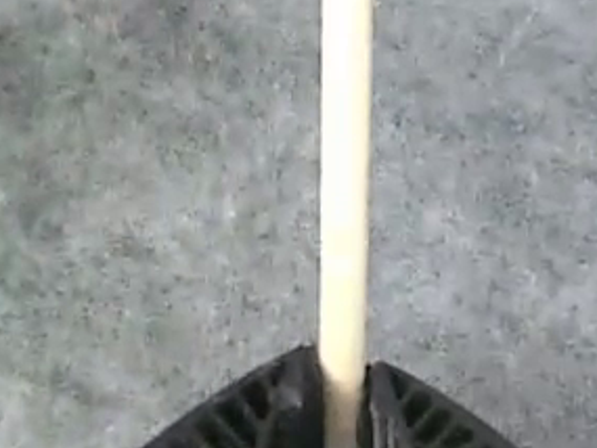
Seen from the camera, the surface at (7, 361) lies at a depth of 7.1 in.
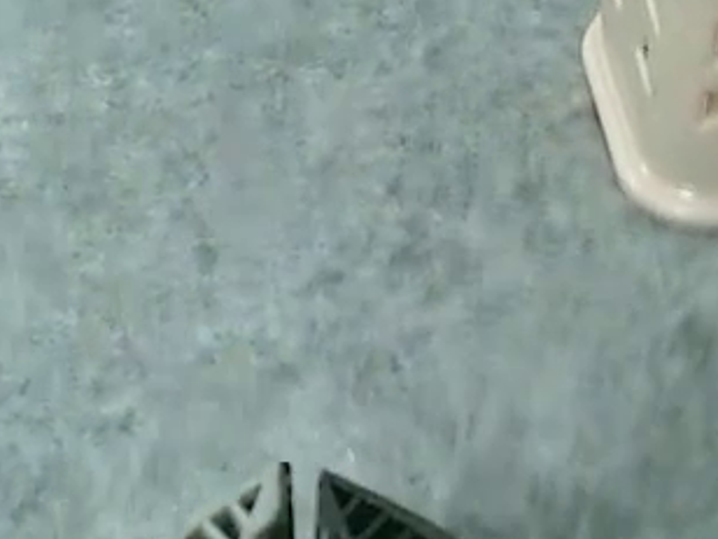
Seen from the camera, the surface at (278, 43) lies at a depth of 10.3 in.
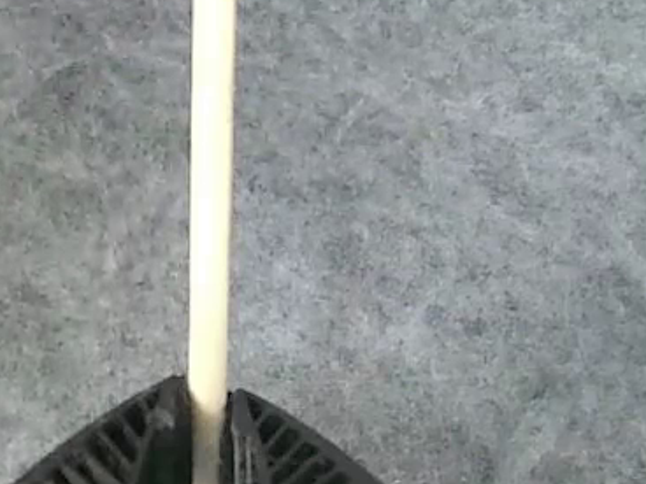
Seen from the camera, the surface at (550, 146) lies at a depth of 8.8 in.
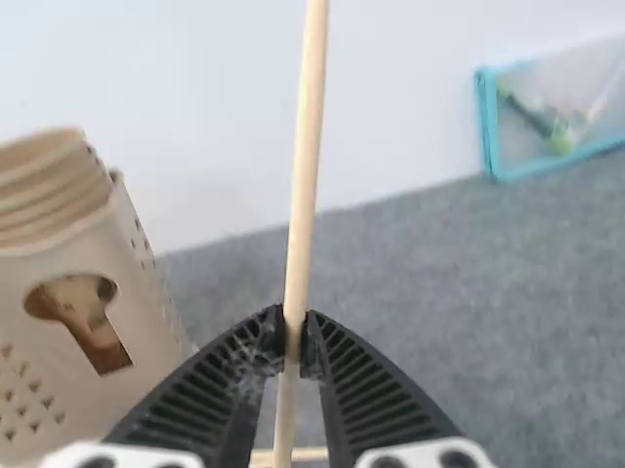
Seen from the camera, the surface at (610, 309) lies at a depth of 12.6 in.
